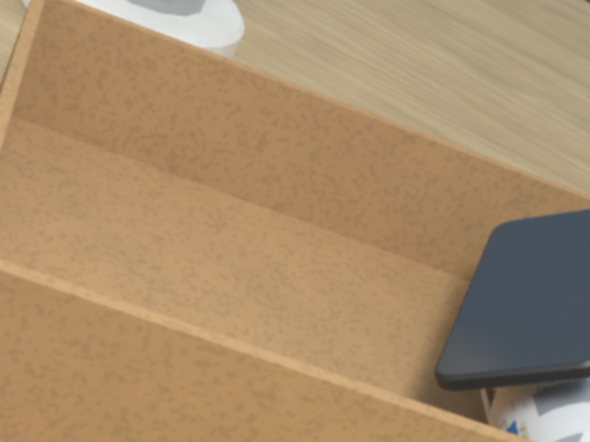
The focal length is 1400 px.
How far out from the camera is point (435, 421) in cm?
53.3

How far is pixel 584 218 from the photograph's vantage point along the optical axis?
710mm

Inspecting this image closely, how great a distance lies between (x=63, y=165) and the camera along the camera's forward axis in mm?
720

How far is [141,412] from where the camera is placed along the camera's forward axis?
52.6cm

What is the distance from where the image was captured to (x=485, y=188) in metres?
0.775

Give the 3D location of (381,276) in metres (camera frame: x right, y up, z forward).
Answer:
(0.046, -0.030, 0.766)

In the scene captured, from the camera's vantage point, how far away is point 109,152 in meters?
0.752

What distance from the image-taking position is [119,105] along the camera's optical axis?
0.740 m

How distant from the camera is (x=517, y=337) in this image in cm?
62.1

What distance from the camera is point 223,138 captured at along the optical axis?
2.469ft
